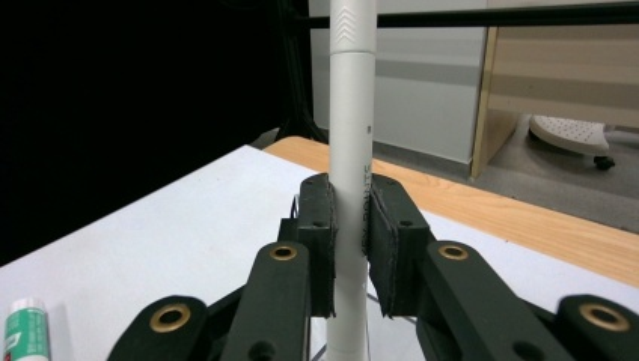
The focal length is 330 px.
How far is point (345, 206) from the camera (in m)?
0.095
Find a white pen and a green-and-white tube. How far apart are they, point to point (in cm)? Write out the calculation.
White pen: pixel (354, 136), depth ≈ 9.1 cm
Green-and-white tube: pixel (24, 325), depth ≈ 25.9 cm
Gap across the image ≈ 27.5 cm
Depth gap = 25.9 - 9.1 = 16.8 cm
Straight-line distance = √(gap across the image² + depth gap²) = √(27.5² + 16.8²) = 32.2 cm
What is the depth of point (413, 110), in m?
1.441
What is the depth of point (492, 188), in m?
1.388
